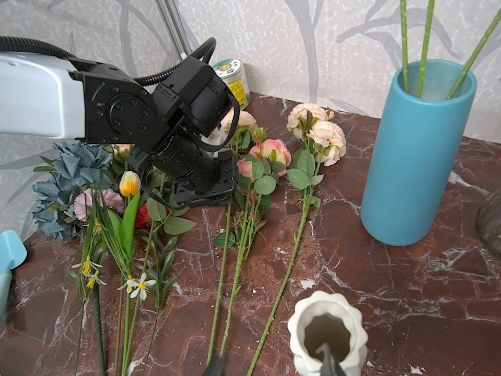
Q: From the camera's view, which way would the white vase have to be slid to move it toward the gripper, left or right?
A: left
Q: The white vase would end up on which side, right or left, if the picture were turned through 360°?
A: right
